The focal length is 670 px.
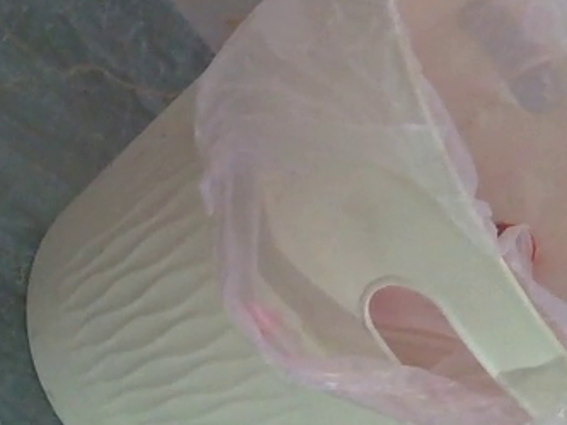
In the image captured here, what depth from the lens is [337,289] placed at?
0.741ft

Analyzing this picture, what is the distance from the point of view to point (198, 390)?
294mm

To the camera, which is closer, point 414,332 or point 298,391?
point 414,332

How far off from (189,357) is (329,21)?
15.4 centimetres

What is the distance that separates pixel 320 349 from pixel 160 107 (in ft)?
1.206

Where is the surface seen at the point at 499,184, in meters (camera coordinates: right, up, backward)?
(0.138, 0.018, -0.430)

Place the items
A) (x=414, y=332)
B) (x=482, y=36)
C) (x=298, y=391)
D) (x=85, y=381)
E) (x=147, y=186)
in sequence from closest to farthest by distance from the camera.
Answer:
(x=414, y=332)
(x=298, y=391)
(x=147, y=186)
(x=85, y=381)
(x=482, y=36)

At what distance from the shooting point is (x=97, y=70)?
51.6 cm

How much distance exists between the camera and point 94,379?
13.59 inches

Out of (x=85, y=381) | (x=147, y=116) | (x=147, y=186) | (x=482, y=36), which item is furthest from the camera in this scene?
(x=147, y=116)

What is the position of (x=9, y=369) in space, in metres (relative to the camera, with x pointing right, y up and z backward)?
(-0.156, -0.090, -0.382)

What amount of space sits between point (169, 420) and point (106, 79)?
29.5 cm

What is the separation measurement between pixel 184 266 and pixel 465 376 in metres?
0.118

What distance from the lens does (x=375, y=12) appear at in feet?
0.676

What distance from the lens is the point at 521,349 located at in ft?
0.644

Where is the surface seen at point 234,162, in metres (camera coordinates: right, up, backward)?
(-0.016, 0.017, -0.222)

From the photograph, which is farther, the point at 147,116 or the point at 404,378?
the point at 147,116

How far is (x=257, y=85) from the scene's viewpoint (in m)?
0.215

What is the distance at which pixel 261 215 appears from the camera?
0.743 ft

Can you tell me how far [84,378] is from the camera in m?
0.351

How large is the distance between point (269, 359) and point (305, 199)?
5.2 cm

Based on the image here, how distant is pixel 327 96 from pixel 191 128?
5.7 centimetres

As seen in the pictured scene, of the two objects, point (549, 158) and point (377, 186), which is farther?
point (549, 158)
